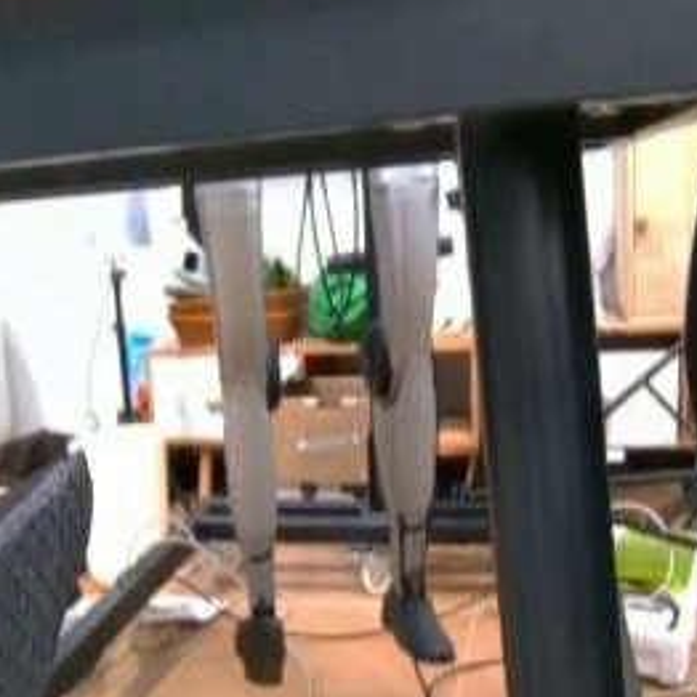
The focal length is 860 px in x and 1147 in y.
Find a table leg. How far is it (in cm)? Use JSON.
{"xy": [528, 259], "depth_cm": 30.1}
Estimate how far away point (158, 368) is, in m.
2.515
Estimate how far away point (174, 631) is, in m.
1.918
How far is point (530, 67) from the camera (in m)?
0.234
